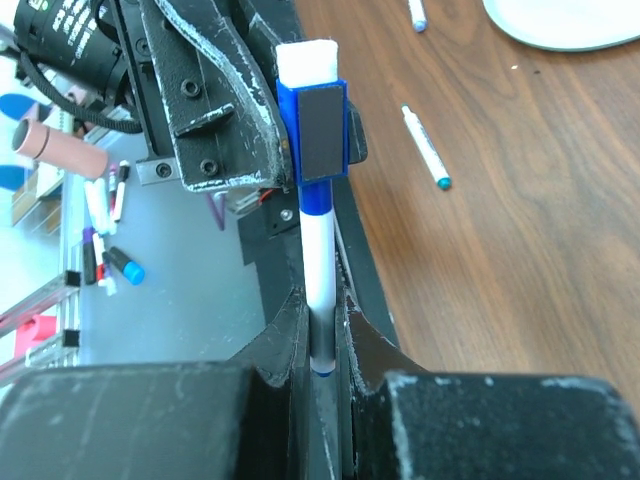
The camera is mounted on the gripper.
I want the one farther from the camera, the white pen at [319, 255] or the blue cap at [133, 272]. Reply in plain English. The farther one is the blue cap.
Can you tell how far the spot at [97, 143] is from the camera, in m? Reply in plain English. About 0.791 m from the camera.
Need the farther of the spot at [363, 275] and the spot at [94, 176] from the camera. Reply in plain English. The spot at [94, 176], I'd say.
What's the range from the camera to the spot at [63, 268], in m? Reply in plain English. Looks like 0.736 m.
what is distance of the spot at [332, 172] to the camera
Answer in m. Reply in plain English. Maybe 0.097 m.
